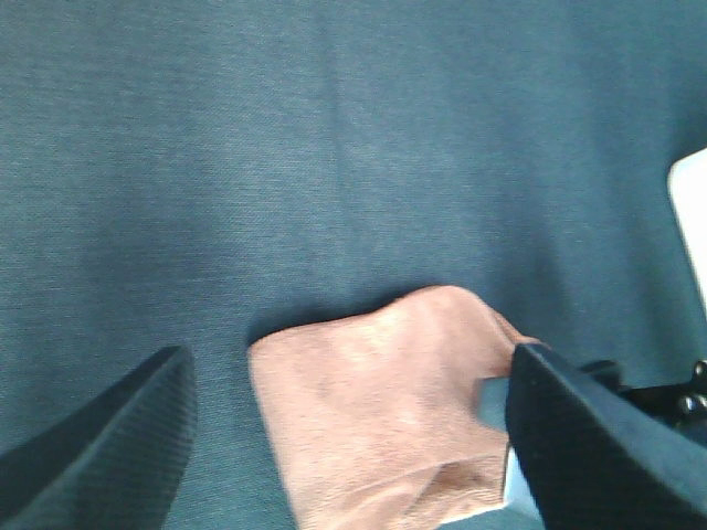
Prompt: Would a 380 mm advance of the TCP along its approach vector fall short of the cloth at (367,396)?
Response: no

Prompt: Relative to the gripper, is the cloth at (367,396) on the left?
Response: no

